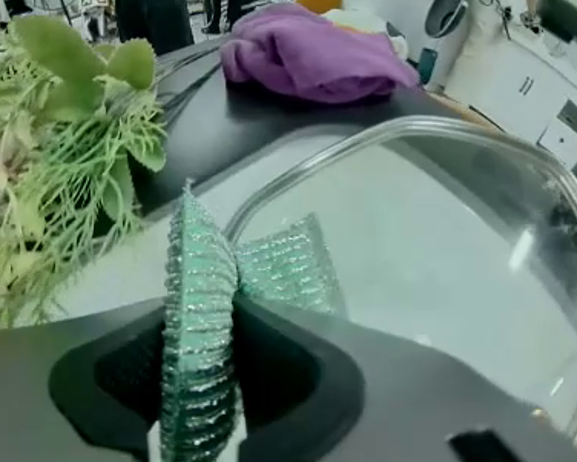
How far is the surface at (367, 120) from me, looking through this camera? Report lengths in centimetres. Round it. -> 16 centimetres.
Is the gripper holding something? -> Yes, it is holding a green, glittery scrubbing pad.
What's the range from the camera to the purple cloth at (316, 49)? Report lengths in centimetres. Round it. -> 11 centimetres.
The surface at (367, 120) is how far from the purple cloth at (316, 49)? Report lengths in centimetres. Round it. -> 6 centimetres.
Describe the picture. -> A gripper holds a green, glittery scrubbing pad over a clear glass dish on a table, with a green plant on the left and a bunched-up cloth behind.
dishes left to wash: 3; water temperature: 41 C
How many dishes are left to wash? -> There are 3 dishes left to wash.
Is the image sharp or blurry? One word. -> Blurry
